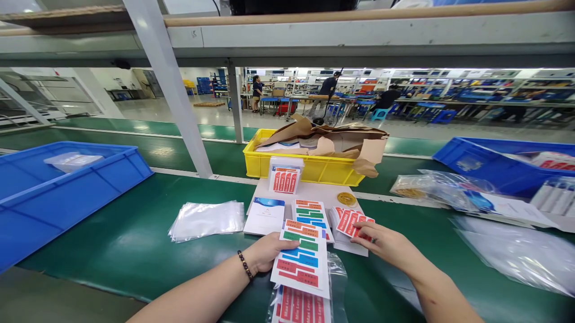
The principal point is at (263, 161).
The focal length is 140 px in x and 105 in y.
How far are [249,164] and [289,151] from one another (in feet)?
0.55

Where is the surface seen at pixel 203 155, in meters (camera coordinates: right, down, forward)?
(-0.222, -0.030, 0.519)

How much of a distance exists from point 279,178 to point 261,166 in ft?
0.35

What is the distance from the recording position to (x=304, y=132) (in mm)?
559

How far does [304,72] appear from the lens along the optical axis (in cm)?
377.7

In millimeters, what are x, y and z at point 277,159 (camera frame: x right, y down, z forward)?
(47, -6, 481)

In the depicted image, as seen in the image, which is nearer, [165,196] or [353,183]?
[165,196]

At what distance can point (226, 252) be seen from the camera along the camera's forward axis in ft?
1.12

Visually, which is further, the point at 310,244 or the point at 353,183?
the point at 353,183

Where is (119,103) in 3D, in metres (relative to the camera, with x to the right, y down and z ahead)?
(-6.627, -3.494, 6.432)

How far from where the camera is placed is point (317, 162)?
0.51m

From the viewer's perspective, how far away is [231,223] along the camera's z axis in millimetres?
400

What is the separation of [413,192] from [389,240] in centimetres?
41.3

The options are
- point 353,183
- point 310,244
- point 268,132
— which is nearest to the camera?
point 310,244

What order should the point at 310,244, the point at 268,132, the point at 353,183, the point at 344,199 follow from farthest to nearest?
the point at 268,132
the point at 353,183
the point at 344,199
the point at 310,244

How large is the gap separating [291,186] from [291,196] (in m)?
0.04

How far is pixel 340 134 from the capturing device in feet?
1.87

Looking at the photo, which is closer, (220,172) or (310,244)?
(310,244)

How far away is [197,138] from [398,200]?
2.499 ft

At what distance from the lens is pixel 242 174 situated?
619mm

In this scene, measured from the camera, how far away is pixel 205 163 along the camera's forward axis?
54.8 cm

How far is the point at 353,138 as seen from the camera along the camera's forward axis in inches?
22.61

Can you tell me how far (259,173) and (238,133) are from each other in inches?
17.65
